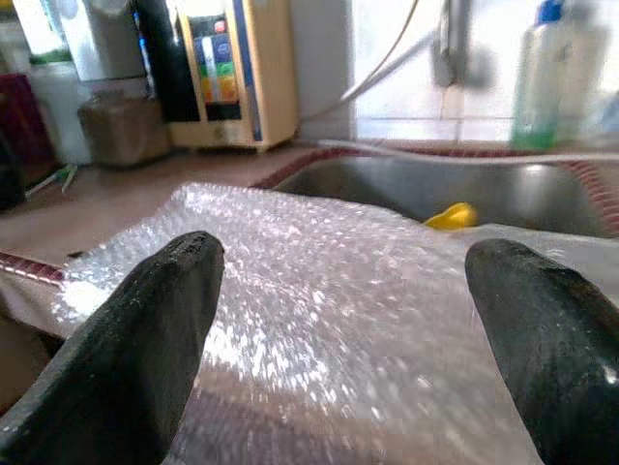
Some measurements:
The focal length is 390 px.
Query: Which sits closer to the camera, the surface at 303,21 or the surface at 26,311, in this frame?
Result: The closer one is the surface at 26,311.
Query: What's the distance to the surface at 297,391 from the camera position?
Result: Around 20.4 centimeters.
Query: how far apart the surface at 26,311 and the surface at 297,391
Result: I get 32.7 centimeters.
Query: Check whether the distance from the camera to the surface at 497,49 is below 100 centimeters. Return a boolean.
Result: True
